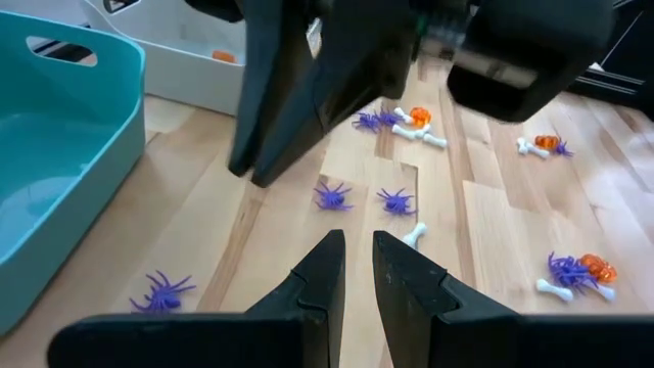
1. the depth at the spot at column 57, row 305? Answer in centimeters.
17.7
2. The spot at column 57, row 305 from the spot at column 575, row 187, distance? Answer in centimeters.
43.6
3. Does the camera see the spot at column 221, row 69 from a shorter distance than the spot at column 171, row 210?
No.
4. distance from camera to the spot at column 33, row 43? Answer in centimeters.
24.8
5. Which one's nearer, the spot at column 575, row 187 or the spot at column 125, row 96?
spot at column 125, row 96
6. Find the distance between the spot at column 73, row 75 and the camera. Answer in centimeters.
24.2
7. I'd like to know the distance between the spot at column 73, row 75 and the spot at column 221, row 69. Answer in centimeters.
10.6
